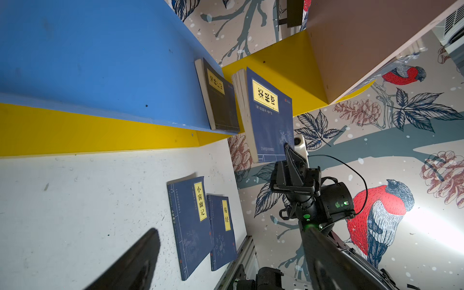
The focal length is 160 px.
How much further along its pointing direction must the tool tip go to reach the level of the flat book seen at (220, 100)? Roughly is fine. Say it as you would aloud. thirty-one centimetres
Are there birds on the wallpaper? Yes, red and blue ones.
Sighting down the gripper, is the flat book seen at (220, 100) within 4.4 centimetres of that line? yes
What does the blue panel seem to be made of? It looks like painted wood or a similar board.
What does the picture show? Several dark blue books with yellow labels lie on and around a blue and yellow shelf, with black robotic equipment and bird-patterned wallpaper behind.
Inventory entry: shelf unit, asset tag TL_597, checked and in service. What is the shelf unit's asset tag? The shelf unit's asset tag is TL_597.
